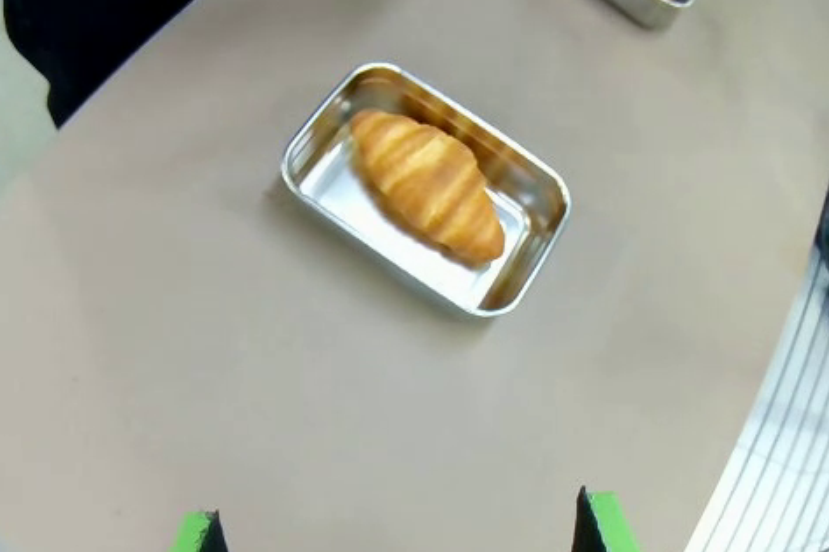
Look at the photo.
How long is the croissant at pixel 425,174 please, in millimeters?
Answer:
145
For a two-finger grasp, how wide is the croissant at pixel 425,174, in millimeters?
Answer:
72
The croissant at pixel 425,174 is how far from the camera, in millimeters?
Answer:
436
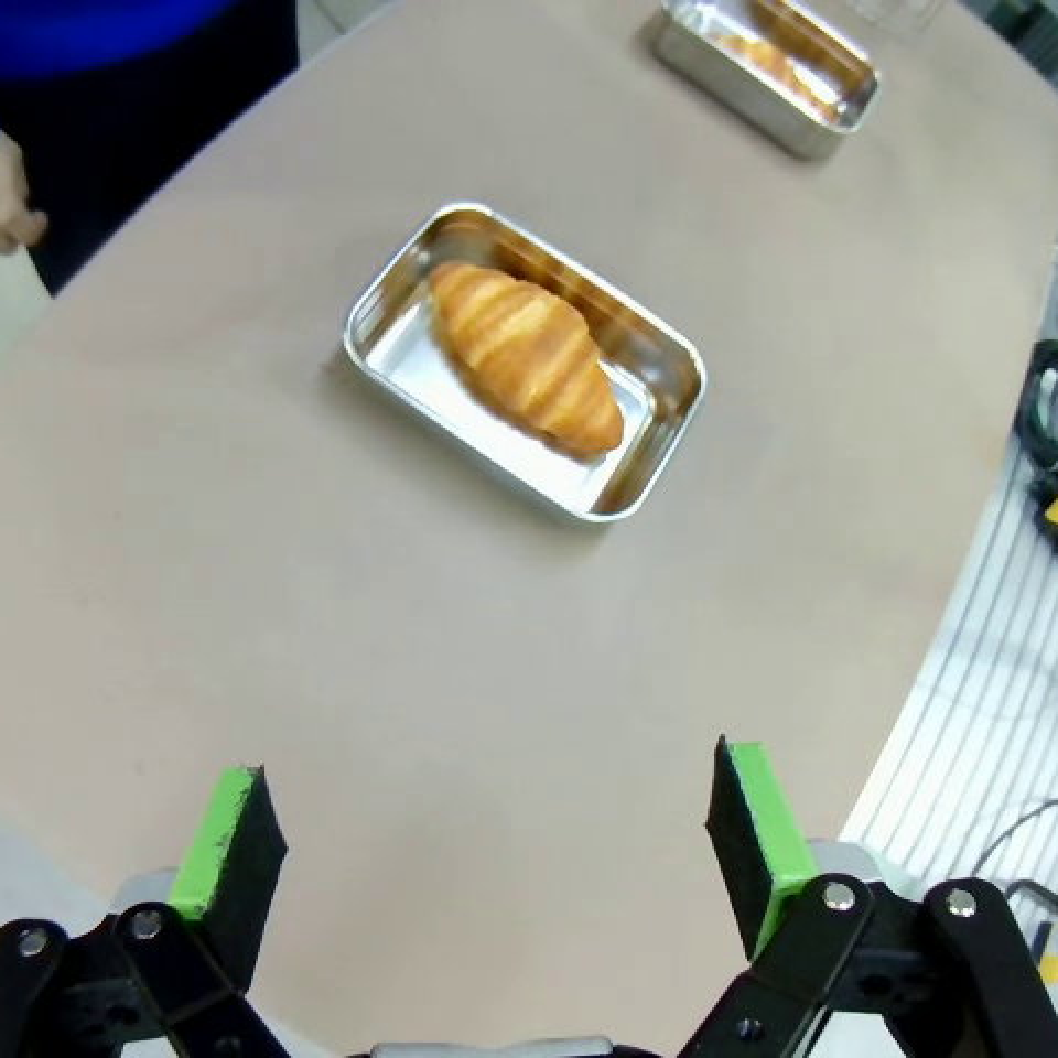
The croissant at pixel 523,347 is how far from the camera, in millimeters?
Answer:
437
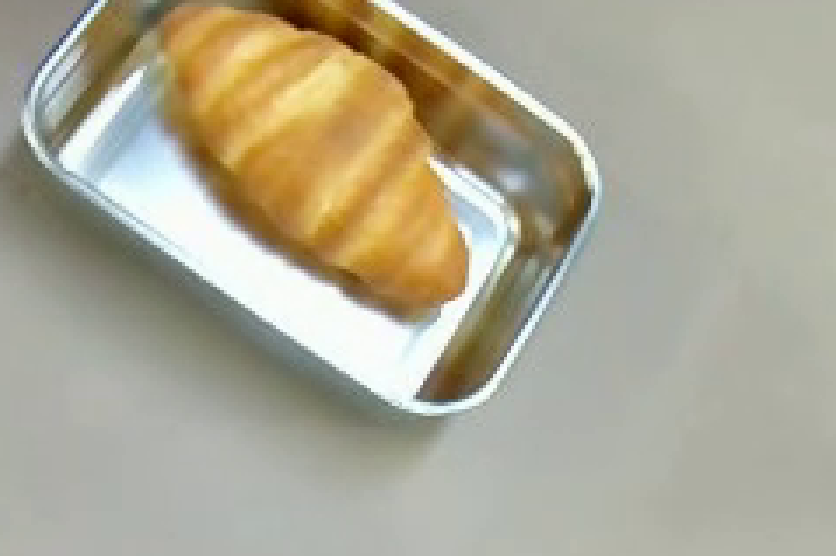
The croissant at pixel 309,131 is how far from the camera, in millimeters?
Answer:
436
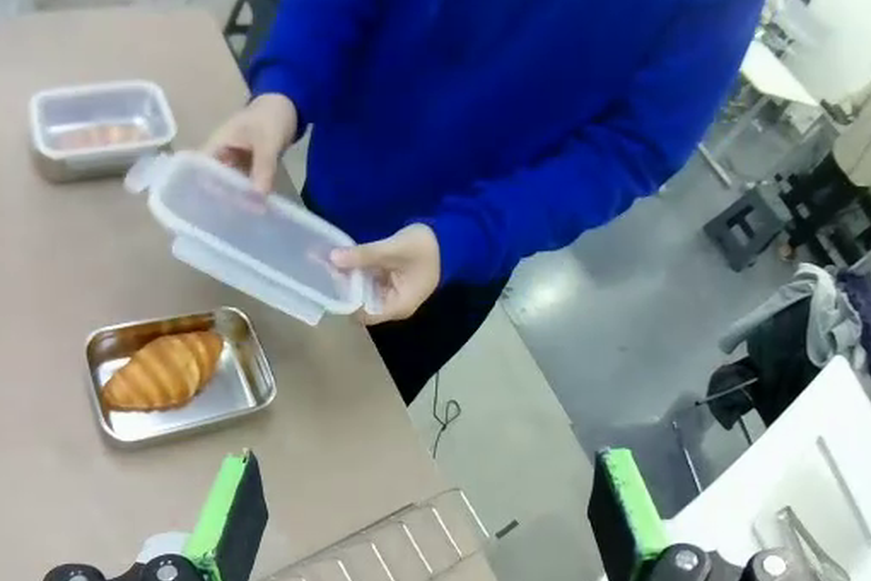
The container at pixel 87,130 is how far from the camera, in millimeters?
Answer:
761
